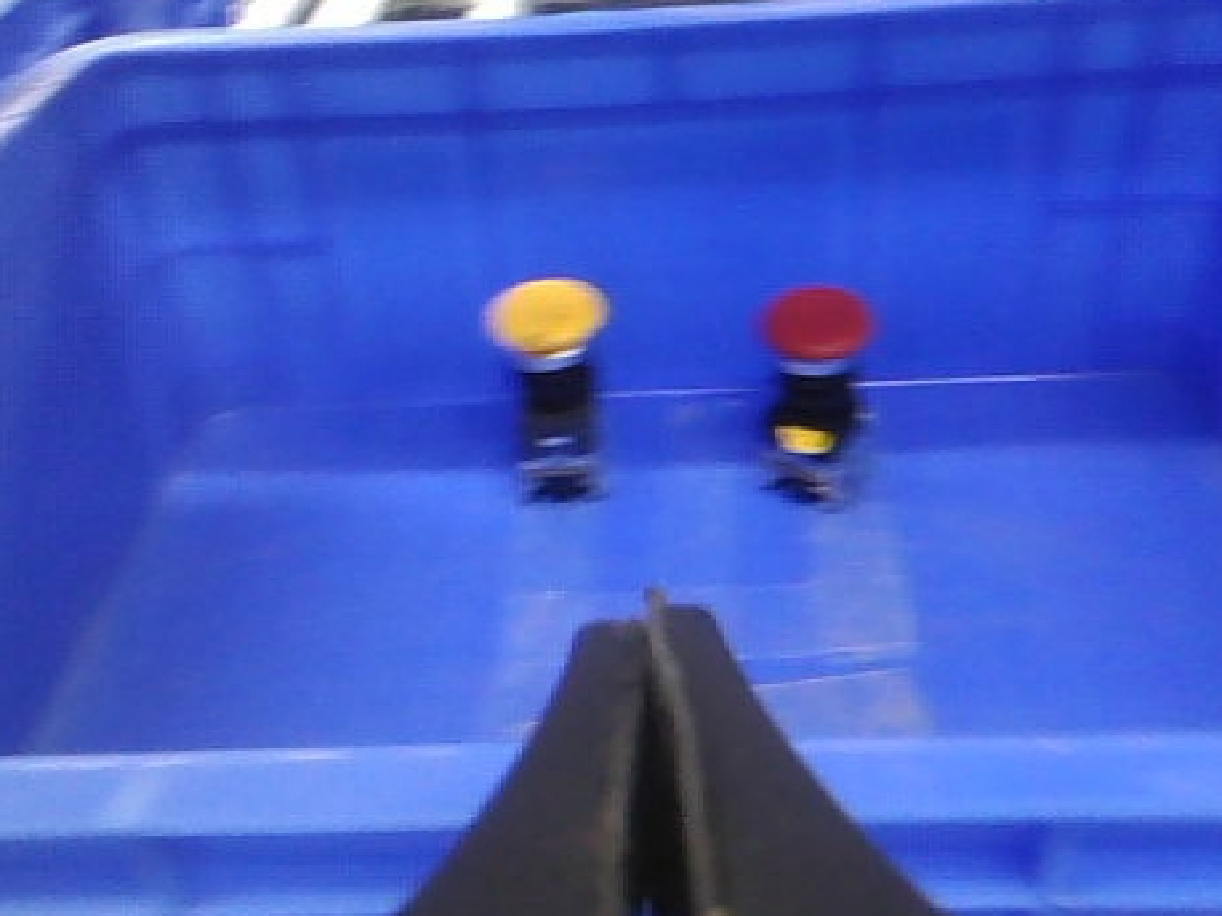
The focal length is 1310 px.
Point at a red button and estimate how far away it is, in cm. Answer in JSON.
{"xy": [818, 320], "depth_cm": 44.2}
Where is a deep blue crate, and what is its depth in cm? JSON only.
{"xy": [179, 605], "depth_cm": 46.1}
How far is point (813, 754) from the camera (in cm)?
19.2
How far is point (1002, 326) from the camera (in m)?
0.508
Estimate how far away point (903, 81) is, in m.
0.451
